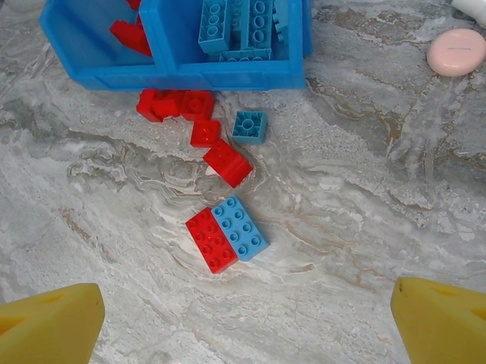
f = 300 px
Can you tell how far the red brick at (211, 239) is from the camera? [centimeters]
Roughly 30.9 cm.

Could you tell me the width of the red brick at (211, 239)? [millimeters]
Probably around 30 mm.

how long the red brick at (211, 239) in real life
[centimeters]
close to 6.5 cm

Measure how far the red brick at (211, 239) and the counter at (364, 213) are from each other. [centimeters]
About 15.6 cm, straight-line.

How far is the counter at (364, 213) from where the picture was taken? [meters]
The camera is 0.290 m from the counter at (364, 213).

